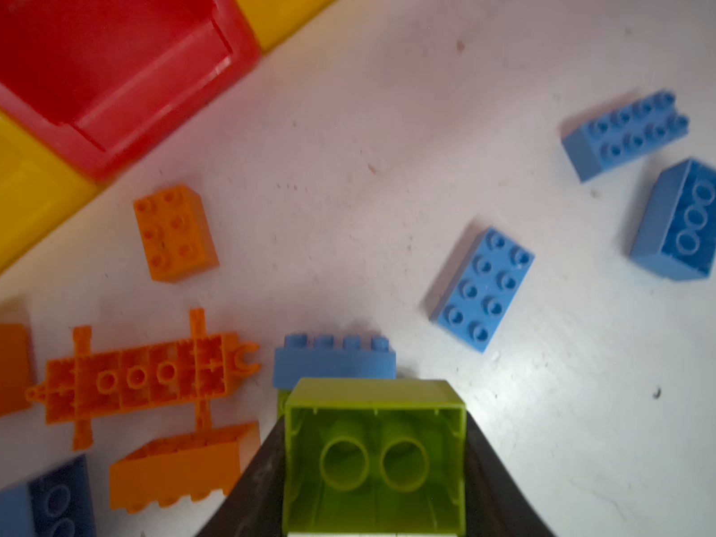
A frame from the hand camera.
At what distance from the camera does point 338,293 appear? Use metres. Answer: 0.193
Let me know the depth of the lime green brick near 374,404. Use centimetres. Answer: 8.1
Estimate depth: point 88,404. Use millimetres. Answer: 167
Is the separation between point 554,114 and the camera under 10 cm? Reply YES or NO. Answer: NO
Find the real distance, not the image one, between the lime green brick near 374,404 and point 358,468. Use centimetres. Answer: 1.9
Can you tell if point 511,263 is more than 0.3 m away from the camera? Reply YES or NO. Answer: NO
